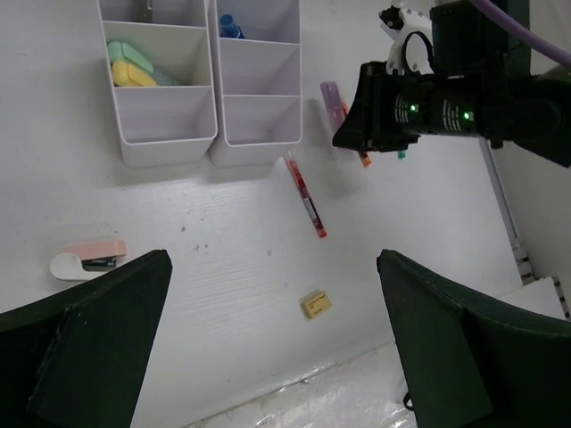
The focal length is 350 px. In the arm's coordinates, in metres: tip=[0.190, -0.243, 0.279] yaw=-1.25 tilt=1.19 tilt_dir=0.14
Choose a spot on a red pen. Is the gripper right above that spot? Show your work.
Red pen: at (292, 165)
Where the gripper would land: (184, 292)
Gap right in the image ~ 0.129 m
Gap up in the image ~ 0.171 m
Image right, in the arm's axes = (cos(yaw), sin(yaw)) = (cos(-1.25), sin(-1.25)) = (0.315, -0.949)
Image up, in the arm's axes = (-sin(yaw), cos(yaw)) = (0.949, 0.315)
Move = gap right * image right + gap up * image up = 0.129 * (0.315, -0.949) + 0.171 * (0.949, 0.315) = (0.203, -0.069) m
Target = tip + move = (0.190, -0.243) + (0.203, -0.069) = (0.393, -0.312) m
Length of the move = sqrt(0.203**2 + (-0.069)**2) = 0.214 m
Lined up (within 0.02 m)? 0.214 >= 0.02, so no
